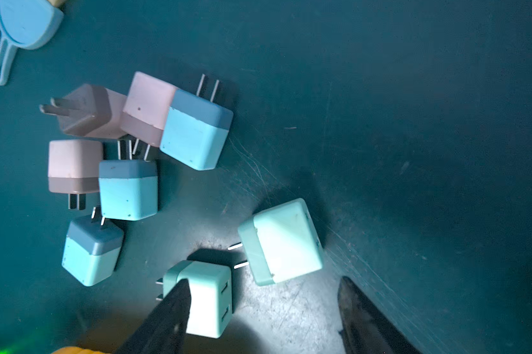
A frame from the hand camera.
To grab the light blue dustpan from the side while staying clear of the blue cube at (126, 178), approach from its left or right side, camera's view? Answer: Left
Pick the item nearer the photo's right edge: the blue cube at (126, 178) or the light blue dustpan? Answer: The blue cube
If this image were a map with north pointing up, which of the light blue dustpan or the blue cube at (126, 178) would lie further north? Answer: The light blue dustpan
